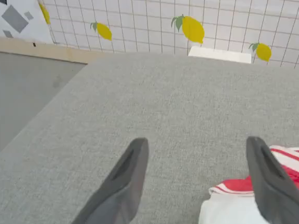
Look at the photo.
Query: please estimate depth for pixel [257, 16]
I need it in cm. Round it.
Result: 79 cm
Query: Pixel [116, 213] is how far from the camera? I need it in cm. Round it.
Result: 7 cm
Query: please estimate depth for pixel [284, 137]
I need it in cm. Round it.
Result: 26 cm
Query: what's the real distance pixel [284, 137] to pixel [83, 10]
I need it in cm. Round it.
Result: 90 cm
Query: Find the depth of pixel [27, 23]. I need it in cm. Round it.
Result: 109 cm
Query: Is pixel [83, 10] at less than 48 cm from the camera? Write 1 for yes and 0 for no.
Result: 0
